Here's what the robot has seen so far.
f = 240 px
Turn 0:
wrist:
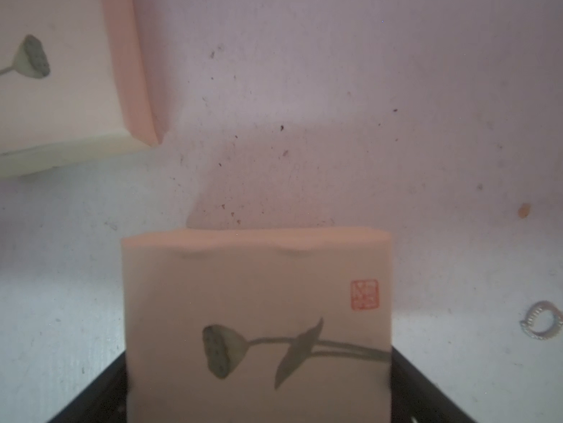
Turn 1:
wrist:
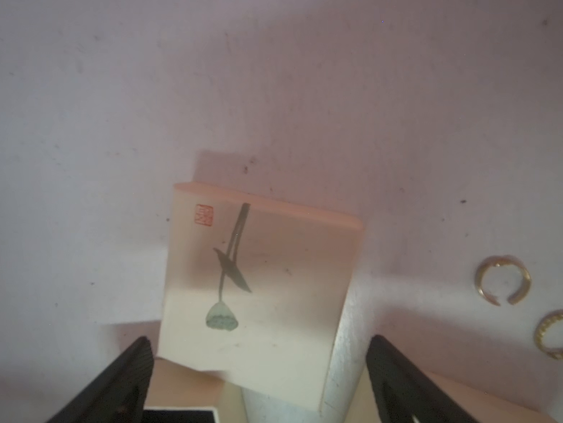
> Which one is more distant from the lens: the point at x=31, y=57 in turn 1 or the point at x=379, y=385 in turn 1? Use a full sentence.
Measured from the camera, the farther of the point at x=31, y=57 in turn 1 and the point at x=379, y=385 in turn 1 is the point at x=31, y=57 in turn 1.
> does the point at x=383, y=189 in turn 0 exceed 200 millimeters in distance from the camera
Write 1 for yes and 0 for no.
0
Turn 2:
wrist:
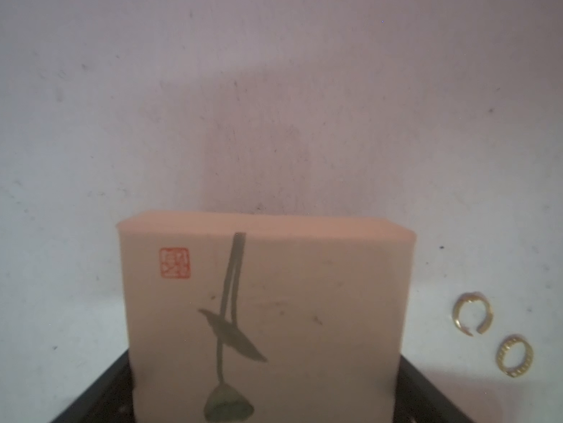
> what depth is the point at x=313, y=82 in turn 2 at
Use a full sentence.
The point at x=313, y=82 in turn 2 appears at a camera distance of 125 millimeters.
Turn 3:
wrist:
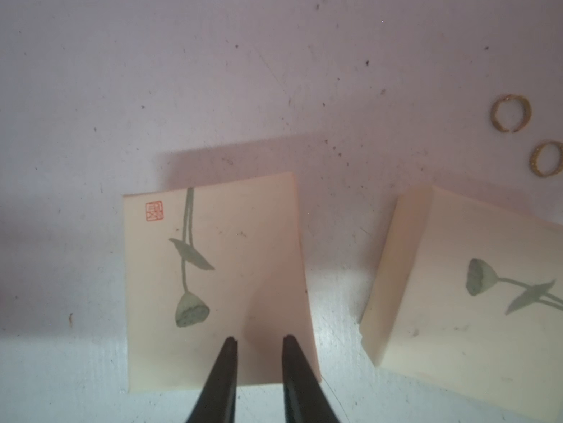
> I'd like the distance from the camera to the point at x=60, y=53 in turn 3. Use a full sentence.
From where the picture was taken, the point at x=60, y=53 in turn 3 is about 148 millimeters away.
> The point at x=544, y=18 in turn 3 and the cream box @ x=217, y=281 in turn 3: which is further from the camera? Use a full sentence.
Checking the point at x=544, y=18 in turn 3 against the cream box @ x=217, y=281 in turn 3, the farther from the camera turns out to be the point at x=544, y=18 in turn 3.
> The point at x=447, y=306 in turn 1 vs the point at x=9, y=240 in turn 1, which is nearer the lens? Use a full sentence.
Measured from the camera, the closer of the point at x=447, y=306 in turn 1 and the point at x=9, y=240 in turn 1 is the point at x=447, y=306 in turn 1.
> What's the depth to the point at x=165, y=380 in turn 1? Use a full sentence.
The point at x=165, y=380 in turn 1 has a depth from the camera of 129 millimeters.
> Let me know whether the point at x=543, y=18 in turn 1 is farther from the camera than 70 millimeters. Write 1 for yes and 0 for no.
1
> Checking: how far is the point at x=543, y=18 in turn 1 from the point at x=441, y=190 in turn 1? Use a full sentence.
The point at x=543, y=18 in turn 1 and the point at x=441, y=190 in turn 1 sit about 73 millimeters from each other.
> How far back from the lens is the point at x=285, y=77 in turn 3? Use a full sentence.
The distance from the camera to the point at x=285, y=77 in turn 3 comes out to 154 millimeters.
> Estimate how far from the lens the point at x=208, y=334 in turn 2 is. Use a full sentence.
The camera is separated from the point at x=208, y=334 in turn 2 by 65 millimeters.
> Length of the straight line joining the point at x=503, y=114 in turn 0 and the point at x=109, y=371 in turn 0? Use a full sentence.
A straight line from the point at x=503, y=114 in turn 0 to the point at x=109, y=371 in turn 0 would be 216 millimeters long.
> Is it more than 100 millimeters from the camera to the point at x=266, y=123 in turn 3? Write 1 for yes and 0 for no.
1
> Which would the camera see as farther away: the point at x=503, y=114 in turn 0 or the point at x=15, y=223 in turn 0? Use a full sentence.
In terms of distance to the camera, between the point at x=503, y=114 in turn 0 and the point at x=15, y=223 in turn 0 the larger belongs to the point at x=503, y=114 in turn 0.
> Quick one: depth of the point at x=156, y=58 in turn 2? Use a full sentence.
Looking through the camera, the point at x=156, y=58 in turn 2 is about 115 millimeters away.
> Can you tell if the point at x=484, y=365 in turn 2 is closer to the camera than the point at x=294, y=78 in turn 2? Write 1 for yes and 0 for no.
0
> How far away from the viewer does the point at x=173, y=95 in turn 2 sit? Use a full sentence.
The point at x=173, y=95 in turn 2 has a depth from the camera of 117 millimeters.
